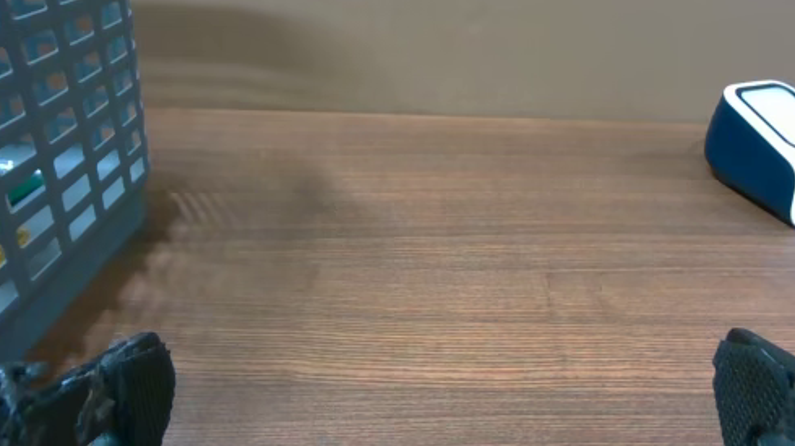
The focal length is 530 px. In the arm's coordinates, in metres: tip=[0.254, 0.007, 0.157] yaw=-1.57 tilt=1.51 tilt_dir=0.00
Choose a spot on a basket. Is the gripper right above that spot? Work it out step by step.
Basket: at (25, 109)
Where the gripper would land: below the image
Error right in the image ≈ -0.203 m
Error up in the image ≈ 0.167 m
Image right, in the arm's axes = (cos(yaw), sin(yaw)) = (cos(-1.57), sin(-1.57)) = (0.001, -1.000)
Image up, in the arm's axes = (-sin(yaw), cos(yaw)) = (1.000, 0.001)
Move = error right × image right + error up × image up = -0.203 × (0.001, -1.000) + 0.167 × (1.000, 0.001) = (0.167, 0.203) m
Target = tip + move = (0.254, 0.007) + (0.167, 0.203) = (0.421, 0.210) m
Length of the move = √(0.167² + 0.203²) = 0.263 m
Lined up (within 0.02 m)? 0.263 ≥ 0.02, so no
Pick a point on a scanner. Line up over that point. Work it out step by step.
Scanner: at (784, 153)
Where the gripper would land: below the image
Error right in the image ≈ 0.283 m
Error up in the image ≈ 0.319 m
Image right, in the arm's axes = (cos(yaw), sin(yaw)) = (cos(-1.57), sin(-1.57)) = (0.001, -1.000)
Image up, in the arm's axes = (-sin(yaw), cos(yaw)) = (1.000, 0.001)
Move = error right × image right + error up × image up = 0.283 × (0.001, -1.000) + 0.319 × (1.000, 0.001) = (0.319, -0.283) m
Target = tip + move = (0.254, 0.007) + (0.319, -0.283) = (0.573, -0.276) m
Length of the move = √(0.319² + (-0.283)²) = 0.426 m
Lined up already (within 0.02 m)? 0.426 ≥ 0.02, so no
